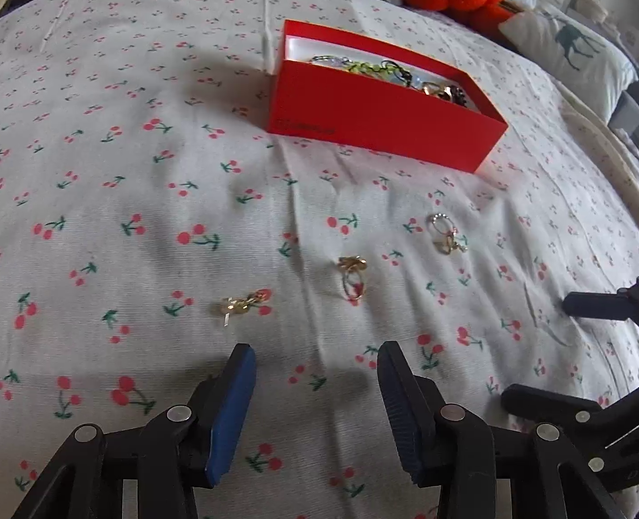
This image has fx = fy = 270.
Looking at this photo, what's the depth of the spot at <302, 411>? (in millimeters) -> 110
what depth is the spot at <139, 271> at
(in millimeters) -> 126
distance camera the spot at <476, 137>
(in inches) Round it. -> 9
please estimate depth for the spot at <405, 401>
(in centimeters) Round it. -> 8
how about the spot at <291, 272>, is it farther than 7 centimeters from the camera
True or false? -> true
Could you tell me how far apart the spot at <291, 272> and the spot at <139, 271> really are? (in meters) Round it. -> 0.07
